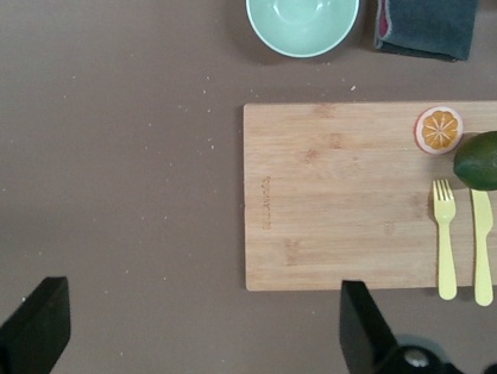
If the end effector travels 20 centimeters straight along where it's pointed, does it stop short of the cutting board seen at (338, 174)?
Yes
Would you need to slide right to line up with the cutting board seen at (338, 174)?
Yes
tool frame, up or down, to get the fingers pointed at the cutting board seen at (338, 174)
Down
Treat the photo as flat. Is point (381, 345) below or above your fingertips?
Below
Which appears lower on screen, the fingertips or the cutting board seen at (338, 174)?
The fingertips
